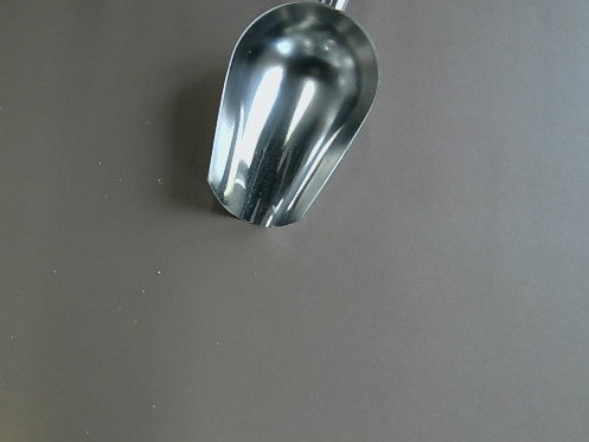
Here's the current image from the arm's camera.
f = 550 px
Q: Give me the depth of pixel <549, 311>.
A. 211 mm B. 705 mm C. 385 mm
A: C.
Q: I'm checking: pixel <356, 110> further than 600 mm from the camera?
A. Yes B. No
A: B.
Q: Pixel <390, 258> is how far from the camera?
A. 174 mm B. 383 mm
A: B.
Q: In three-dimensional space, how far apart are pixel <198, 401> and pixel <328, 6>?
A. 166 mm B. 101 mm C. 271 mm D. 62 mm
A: C.
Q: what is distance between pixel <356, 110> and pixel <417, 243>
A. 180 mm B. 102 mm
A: B.
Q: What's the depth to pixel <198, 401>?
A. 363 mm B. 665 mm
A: A.
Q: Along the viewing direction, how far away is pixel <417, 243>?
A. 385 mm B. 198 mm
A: A.
